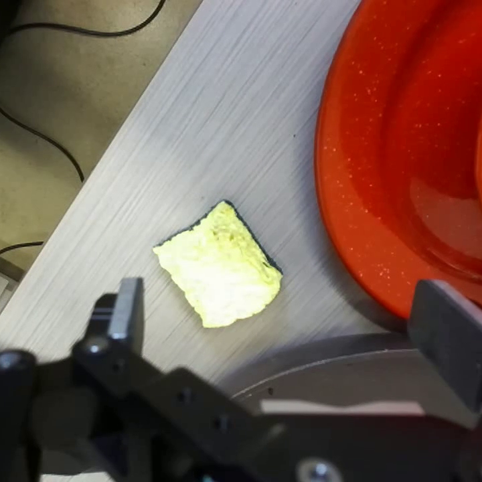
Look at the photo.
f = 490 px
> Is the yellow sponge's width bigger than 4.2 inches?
Nope
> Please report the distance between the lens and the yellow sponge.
10.9 inches
